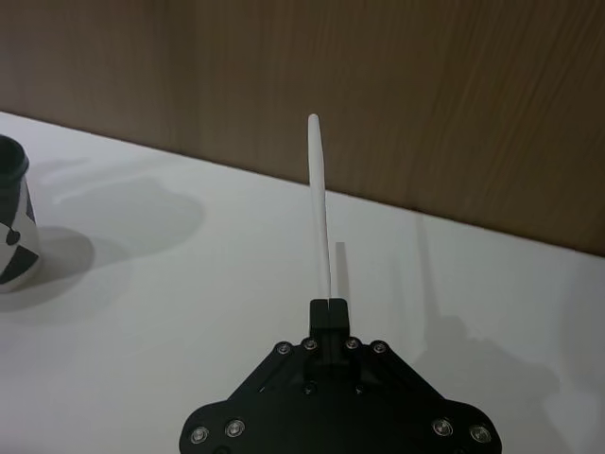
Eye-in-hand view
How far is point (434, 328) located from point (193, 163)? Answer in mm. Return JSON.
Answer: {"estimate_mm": 291}
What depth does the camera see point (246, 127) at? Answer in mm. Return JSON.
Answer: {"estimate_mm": 423}
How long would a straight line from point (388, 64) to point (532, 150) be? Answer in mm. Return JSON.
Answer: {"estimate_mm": 172}
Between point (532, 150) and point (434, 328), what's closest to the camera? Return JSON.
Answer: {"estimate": "point (434, 328)"}
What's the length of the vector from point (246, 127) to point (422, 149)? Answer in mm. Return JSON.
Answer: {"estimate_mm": 196}
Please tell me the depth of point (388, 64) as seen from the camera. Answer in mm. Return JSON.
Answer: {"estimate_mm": 350}
